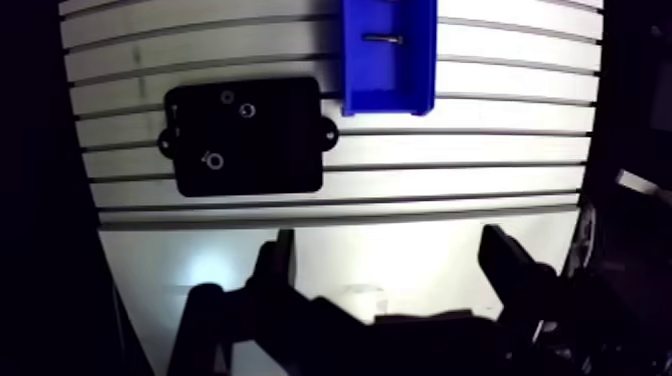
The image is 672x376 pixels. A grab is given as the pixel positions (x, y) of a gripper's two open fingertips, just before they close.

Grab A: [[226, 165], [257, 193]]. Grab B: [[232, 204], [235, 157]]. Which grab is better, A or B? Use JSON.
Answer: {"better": "B", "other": "finger_hits_object"}

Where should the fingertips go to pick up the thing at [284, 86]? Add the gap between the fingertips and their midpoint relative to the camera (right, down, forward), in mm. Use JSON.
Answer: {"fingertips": [[246, 156], [250, 197]], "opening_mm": 60, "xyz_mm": [-99, -20, 514]}

